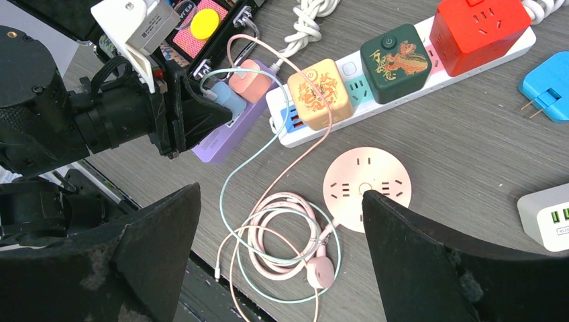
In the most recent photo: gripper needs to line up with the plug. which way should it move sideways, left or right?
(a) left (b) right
b
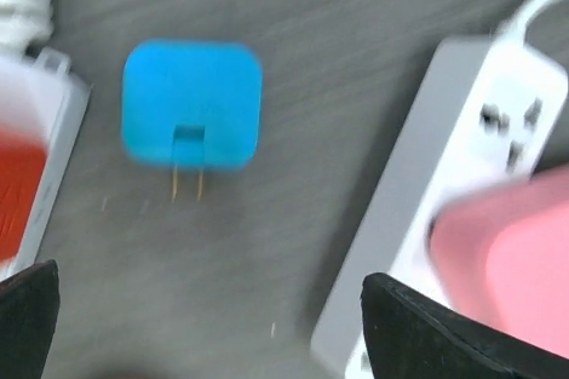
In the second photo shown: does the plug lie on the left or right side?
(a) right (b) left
b
